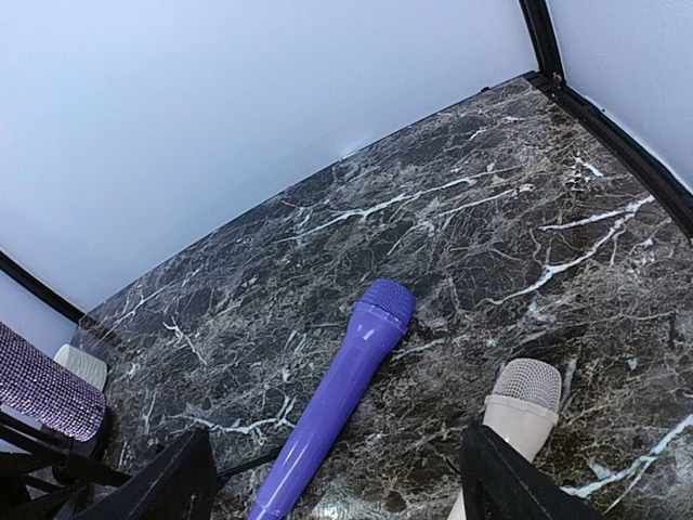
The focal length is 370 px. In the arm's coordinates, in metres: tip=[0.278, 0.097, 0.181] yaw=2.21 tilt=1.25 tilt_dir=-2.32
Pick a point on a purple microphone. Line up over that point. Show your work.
Purple microphone: pixel (379, 322)
Where the gripper would land: (466, 494)
Gap right in the image ≈ -0.039 m
Gap up in the image ≈ 0.134 m
Image right, in the arm's axes = (cos(yaw), sin(yaw)) = (cos(2.21), sin(2.21)) = (-0.597, 0.803)
Image up, in the arm's axes = (-sin(yaw), cos(yaw)) = (-0.803, -0.597)
Move = gap right · image right + gap up · image up = -0.039 · (-0.597, 0.803) + 0.134 · (-0.803, -0.597) = (-0.084, -0.111) m
Goal = tip + move = (0.278, 0.097) + (-0.084, -0.111) = (0.194, -0.014) m
Distance to move = √((-0.084)² + (-0.111)²) = 0.139 m
Lined up already (within 0.02 m)? 0.139 ≥ 0.02, so no
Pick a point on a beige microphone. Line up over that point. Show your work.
Beige microphone: pixel (523, 401)
Where the gripper would land: (466, 494)
Gap right in the image ≈ 0.050 m
Gap up in the image ≈ 0.042 m
Image right, in the arm's axes = (cos(yaw), sin(yaw)) = (cos(2.21), sin(2.21)) = (-0.597, 0.803)
Image up, in the arm's axes = (-sin(yaw), cos(yaw)) = (-0.803, -0.597)
Move = gap right · image right + gap up · image up = 0.050 · (-0.597, 0.803) + 0.042 · (-0.803, -0.597) = (-0.064, 0.015) m
Goal = tip + move = (0.278, 0.097) + (-0.064, 0.015) = (0.214, 0.112) m
Distance to move = √((-0.064)² + 0.015²) = 0.066 m
Lined up already (within 0.02 m)? 0.066 ≥ 0.02, so no
